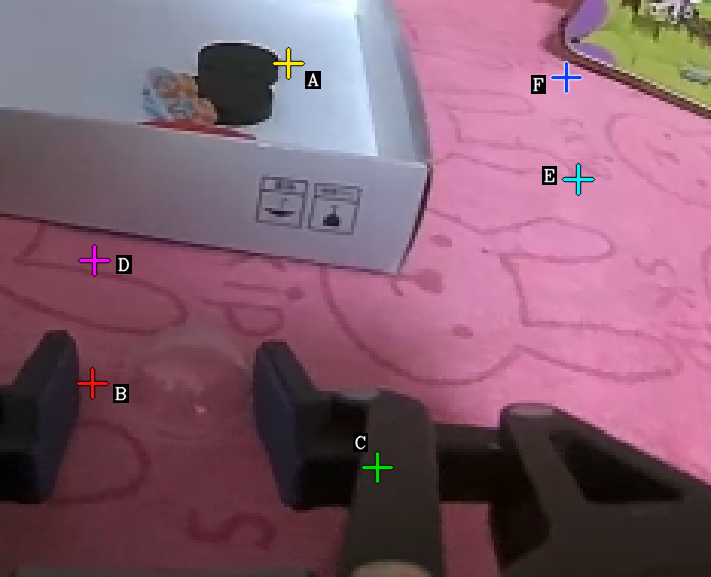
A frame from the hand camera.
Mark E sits 29.5 cm from the camera.
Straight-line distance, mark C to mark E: 23.6 cm.
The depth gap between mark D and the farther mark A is 12.5 cm.
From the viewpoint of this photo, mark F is 38.6 cm away.
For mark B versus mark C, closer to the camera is mark C.
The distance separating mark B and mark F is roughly 30.2 cm.
